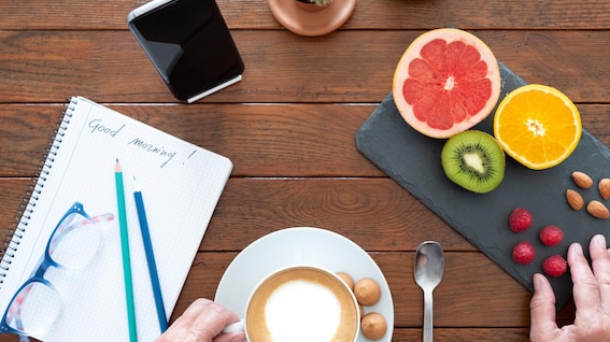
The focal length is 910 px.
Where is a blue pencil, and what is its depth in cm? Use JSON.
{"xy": [150, 258], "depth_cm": 82.5}
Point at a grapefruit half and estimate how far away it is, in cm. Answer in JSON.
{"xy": [445, 83], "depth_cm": 82.1}
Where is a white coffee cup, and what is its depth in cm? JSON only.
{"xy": [300, 321], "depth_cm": 75.8}
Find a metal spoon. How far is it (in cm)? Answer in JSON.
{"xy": [428, 285], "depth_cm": 83.3}
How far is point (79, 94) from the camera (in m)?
0.855
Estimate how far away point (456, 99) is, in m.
0.822
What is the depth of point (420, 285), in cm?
83.5
